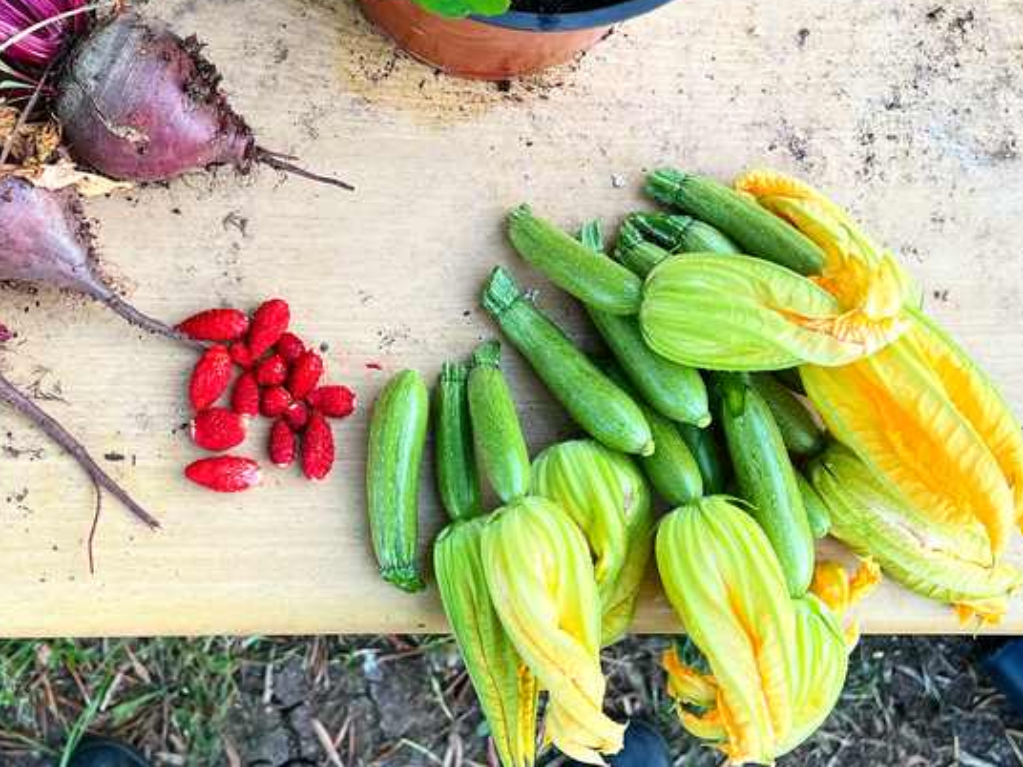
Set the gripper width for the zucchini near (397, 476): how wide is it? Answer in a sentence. Side to side, the width of the zucchini near (397, 476) is about 2.0 cm.
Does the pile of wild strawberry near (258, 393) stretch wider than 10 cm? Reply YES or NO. NO
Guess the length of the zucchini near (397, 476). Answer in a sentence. The real-world length of the zucchini near (397, 476) comes to approximately 8.6 cm.
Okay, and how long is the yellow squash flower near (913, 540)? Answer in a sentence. Physically, the yellow squash flower near (913, 540) is about 9.6 cm in length.
